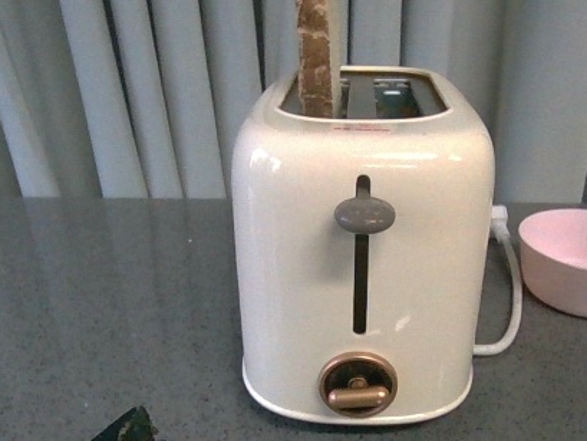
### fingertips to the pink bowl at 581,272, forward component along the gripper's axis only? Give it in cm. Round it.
27 centimeters

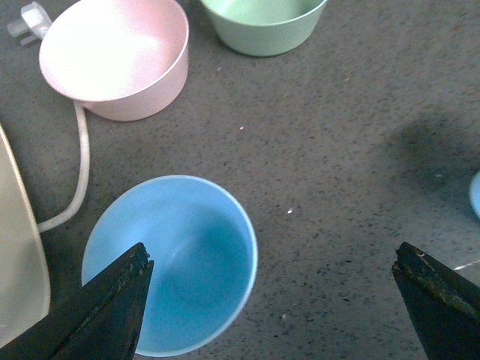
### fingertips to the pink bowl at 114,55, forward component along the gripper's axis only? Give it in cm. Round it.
23 centimeters

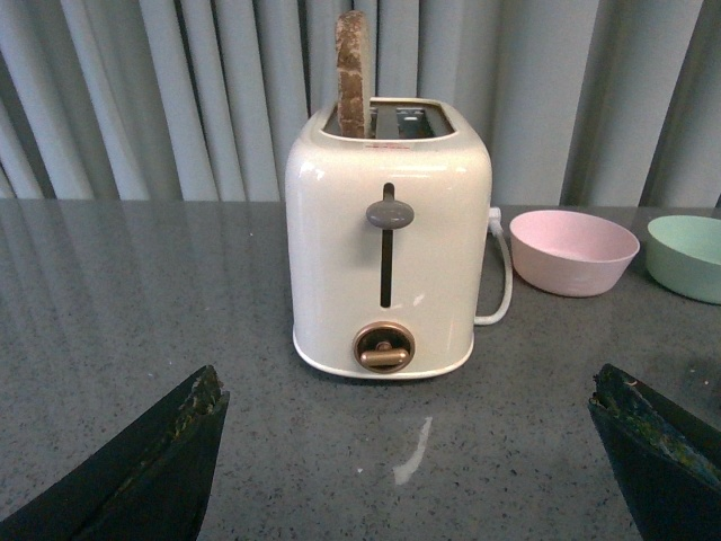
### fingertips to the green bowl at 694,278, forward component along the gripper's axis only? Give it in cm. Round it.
27 centimeters

